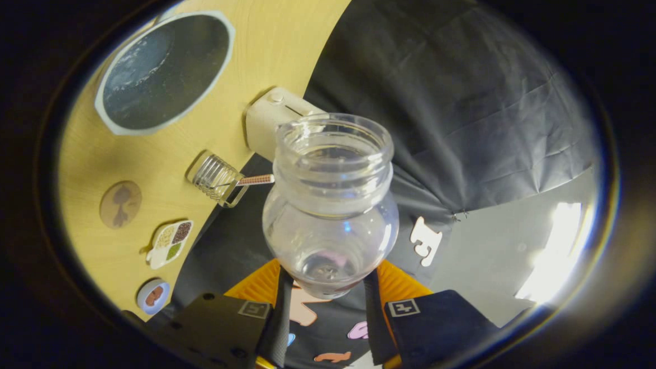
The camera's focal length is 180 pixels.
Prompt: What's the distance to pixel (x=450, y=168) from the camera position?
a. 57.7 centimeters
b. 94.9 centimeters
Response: b

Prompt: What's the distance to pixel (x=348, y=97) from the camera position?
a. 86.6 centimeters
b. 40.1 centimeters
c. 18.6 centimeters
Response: a

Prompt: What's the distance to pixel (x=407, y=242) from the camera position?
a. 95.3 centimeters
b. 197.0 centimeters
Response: a

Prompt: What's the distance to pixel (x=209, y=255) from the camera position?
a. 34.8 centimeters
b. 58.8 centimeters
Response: b

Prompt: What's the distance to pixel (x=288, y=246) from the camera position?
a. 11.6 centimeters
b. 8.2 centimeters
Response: b

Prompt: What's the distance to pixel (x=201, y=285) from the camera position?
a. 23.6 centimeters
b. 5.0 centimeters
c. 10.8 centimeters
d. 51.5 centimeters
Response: d

